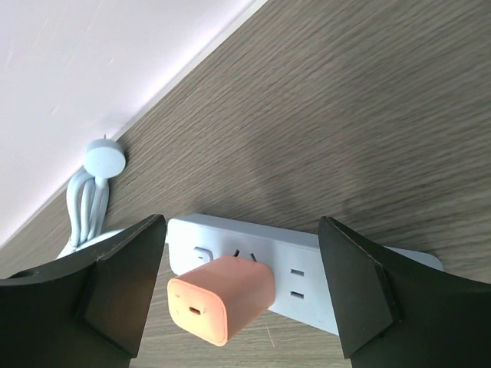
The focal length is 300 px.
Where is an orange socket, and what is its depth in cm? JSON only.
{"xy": [217, 298], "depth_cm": 13.8}
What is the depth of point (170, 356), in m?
0.29
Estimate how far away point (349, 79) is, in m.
0.16
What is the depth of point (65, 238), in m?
0.41
